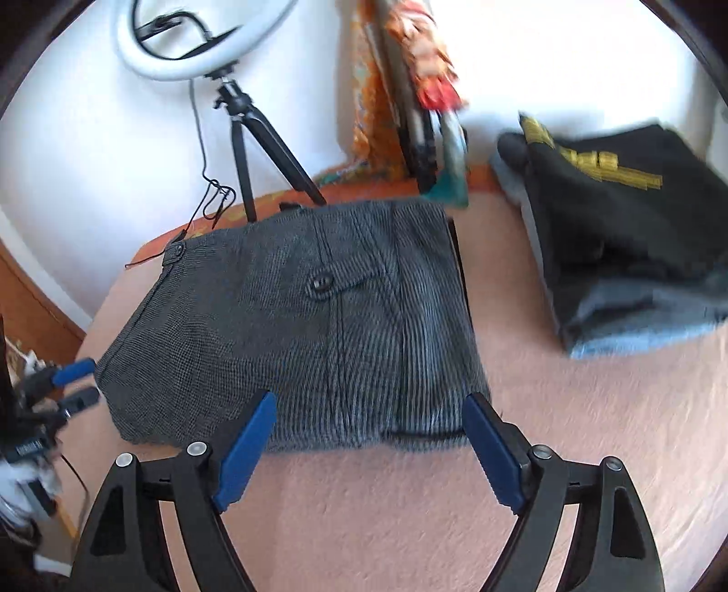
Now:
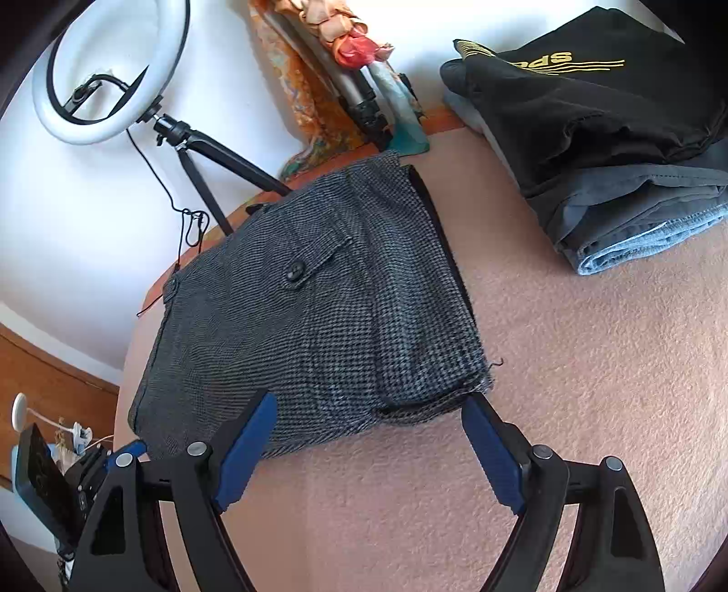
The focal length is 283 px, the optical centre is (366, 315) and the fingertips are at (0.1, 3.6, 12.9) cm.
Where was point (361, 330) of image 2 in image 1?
[390, 359]
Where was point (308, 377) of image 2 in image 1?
[330, 389]
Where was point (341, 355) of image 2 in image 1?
[368, 377]
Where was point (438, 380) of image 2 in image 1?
[450, 420]
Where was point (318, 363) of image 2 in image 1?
[344, 378]
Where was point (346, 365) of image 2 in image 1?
[372, 388]
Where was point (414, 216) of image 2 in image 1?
[447, 267]
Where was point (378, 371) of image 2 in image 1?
[401, 400]
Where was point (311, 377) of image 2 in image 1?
[334, 390]
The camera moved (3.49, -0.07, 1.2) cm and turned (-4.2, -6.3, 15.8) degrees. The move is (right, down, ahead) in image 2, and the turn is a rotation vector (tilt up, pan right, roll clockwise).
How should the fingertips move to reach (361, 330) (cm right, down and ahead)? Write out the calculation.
Match in image 1: (390, 359)
Lens distortion: small
With the camera's turn undone = (390, 359) rotated by (4.2, 6.3, -15.8) degrees = (429, 326)
Shift in x = 429 - 361 = 68 px
Pixels from centre = 429 - 366 = 63 px
Depth = (focal length * move right - pixels from centre * move ahead) / shift = (283 * 3.49 - 63 * 1.2) / 68 = (987.67 - 75.6) / 68 = 912.07 / 68 = 13.4 cm
Right of the camera = (x - centre x) * depth / focal length = (361 - 366) * 13.4 / 283 = -0.2 cm
Down from the camera = (y - centre y) * depth / focal length = (330 - 315) * 13.4 / 283 = 0.7 cm
From the fingertips = (right, down, depth) - fingertips = (-0.2, 0.7, 13.4) - (0.1, 3.6, 12.9) = (-0.3, -2.9, 0.5) cm
If I closed now, would that point be between the fingertips? no
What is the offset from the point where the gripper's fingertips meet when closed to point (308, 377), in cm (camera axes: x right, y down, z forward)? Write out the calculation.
Match in image 1: (330, 389)
Lens distortion: small
With the camera's turn undone = (330, 389) rotated by (4.2, 6.3, -15.8) degrees = (379, 370)
Shift in x = 379 - 308 = 71 px
Pixels from centre = 379 - 366 = 13 px
Depth = (focal length * move right - pixels from centre * move ahead) / shift = (283 * 3.49 - 13 * 1.2) / 71 = (987.67 - 15.6) / 71 = 972.07 / 71 = 13.7 cm
Right of the camera = (x - centre x) * depth / focal length = (308 - 366) * 13.7 / 283 = -2.8 cm
Down from the camera = (y - centre y) * depth / focal length = (377 - 315) * 13.7 / 283 = 3.0 cm
From the fingertips = (right, down, depth) - fingertips = (-2.8, 3.0, 13.7) - (0.1, 3.6, 12.9) = (-2.9, -0.6, 0.8) cm
If I closed now, would that point be between the fingertips? maybe
